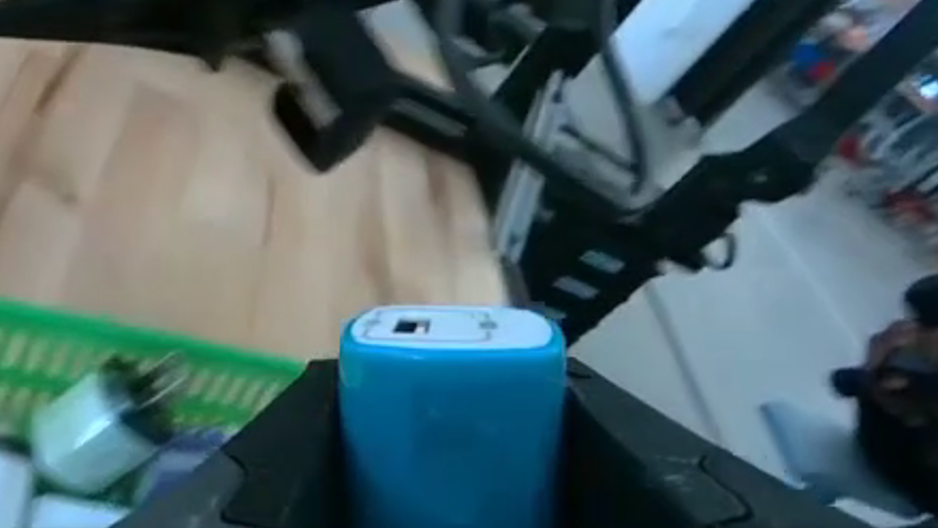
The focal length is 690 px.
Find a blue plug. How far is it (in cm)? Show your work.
Position in the image: (451, 368)
Edge pixels: (347, 464), (556, 464)
Size in pixels = 556 - 347 = 209 px
Real size ≈ 2.5 cm
Distance = focal length · real size / size in pixels = 690 · 2.5 / 209 = 8.3 cm
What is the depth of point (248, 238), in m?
0.387
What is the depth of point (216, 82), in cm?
47.3
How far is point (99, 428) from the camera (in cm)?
21.5
